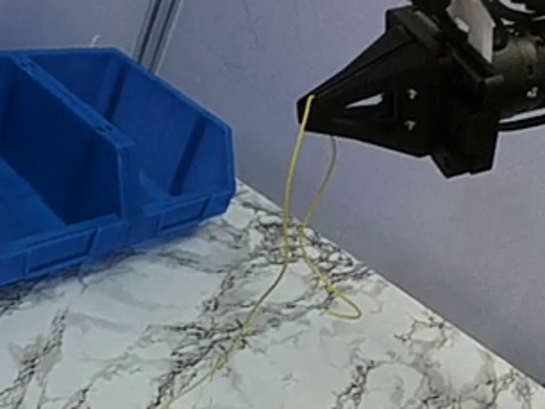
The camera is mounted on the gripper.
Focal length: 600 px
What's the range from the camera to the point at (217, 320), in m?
Roughly 0.546 m
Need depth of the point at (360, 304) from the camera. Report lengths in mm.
Roughly 660 mm
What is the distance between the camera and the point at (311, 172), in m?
Roughly 0.814 m
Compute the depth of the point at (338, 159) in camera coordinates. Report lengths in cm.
Roughly 79.4 cm
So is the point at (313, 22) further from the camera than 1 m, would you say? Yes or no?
No
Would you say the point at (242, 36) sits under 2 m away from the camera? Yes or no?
Yes
